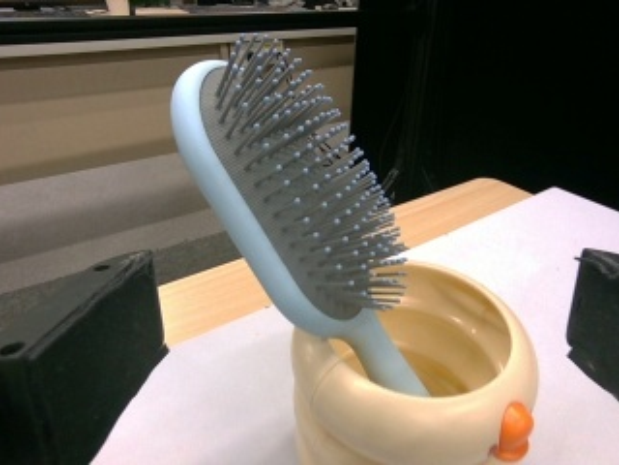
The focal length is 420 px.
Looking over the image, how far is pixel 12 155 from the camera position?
4.288 ft

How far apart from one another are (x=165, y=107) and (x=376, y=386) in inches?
58.98

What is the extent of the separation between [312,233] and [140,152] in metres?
1.492

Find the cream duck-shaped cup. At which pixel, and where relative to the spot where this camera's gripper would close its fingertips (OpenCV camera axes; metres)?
(414, 431), offset (0.022, 0.062, 0.032)

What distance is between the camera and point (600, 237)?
1.349ft

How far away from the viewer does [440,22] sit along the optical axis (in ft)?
3.923

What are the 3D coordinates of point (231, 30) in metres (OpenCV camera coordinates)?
(-0.183, -0.478, 0.999)

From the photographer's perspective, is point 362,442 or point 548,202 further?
point 548,202

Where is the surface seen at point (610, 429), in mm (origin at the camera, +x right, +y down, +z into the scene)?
(180, 118, 240)

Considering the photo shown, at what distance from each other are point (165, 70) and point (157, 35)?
0.552 m

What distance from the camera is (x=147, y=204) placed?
1.934 metres

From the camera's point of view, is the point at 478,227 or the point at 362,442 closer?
the point at 362,442

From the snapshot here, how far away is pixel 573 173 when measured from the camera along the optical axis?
40.70 inches

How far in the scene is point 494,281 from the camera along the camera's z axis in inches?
14.09

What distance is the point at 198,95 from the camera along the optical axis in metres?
0.144

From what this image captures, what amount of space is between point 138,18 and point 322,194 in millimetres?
903

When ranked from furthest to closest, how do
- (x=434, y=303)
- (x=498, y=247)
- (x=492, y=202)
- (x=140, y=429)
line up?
1. (x=492, y=202)
2. (x=498, y=247)
3. (x=140, y=429)
4. (x=434, y=303)

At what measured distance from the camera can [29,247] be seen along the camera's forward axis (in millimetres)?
1639
